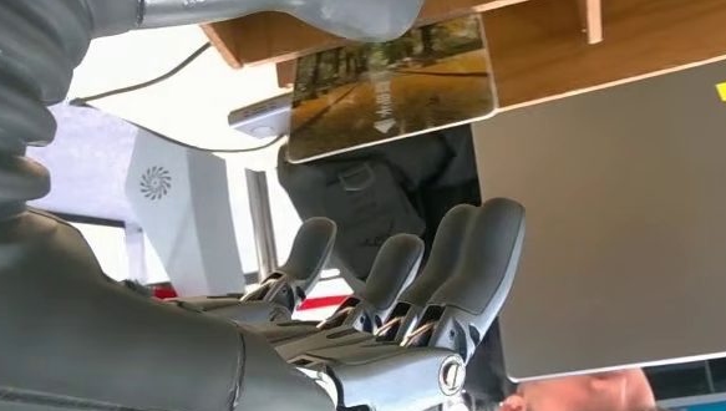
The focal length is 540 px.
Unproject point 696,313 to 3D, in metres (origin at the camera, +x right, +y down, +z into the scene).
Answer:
(0.162, 0.052, 0.244)

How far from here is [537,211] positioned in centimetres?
30.1

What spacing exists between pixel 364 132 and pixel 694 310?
8.09 inches

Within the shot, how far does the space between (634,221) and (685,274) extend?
38mm

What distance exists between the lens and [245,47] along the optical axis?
0.542ft

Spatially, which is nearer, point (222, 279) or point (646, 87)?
point (646, 87)

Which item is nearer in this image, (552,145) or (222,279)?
(552,145)

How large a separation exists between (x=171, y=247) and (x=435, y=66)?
1.327m

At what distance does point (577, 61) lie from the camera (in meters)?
0.163

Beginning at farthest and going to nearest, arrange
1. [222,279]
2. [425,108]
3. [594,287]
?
1. [222,279]
2. [594,287]
3. [425,108]

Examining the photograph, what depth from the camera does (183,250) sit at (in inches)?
53.35

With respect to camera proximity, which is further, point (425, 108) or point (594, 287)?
point (594, 287)

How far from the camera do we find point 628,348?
0.247 m

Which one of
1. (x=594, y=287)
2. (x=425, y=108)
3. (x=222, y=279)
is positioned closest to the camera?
(x=425, y=108)

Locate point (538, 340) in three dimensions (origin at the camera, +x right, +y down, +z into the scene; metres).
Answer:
(0.090, 0.069, 0.264)

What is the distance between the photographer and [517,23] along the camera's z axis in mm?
173

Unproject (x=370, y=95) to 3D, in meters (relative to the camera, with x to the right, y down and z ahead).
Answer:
(0.002, -0.029, 0.145)

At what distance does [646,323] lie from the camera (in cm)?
25.0

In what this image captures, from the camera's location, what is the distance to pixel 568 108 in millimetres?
325

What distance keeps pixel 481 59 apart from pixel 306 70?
0.051 m

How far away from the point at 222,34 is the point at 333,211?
1.379ft

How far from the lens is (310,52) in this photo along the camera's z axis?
162 mm

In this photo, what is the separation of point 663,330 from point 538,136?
135mm
